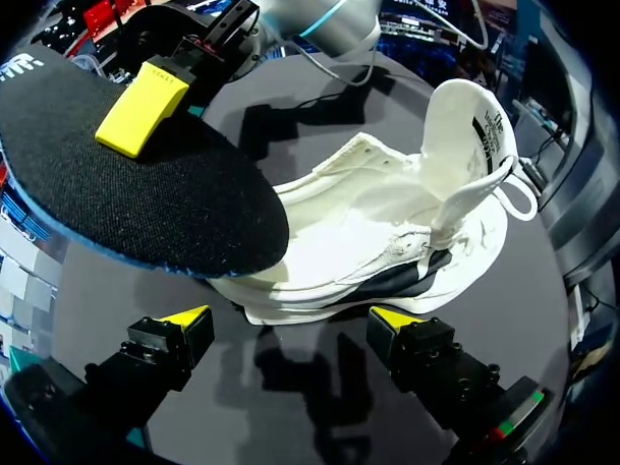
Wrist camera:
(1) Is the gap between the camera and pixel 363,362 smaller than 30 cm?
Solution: Yes.
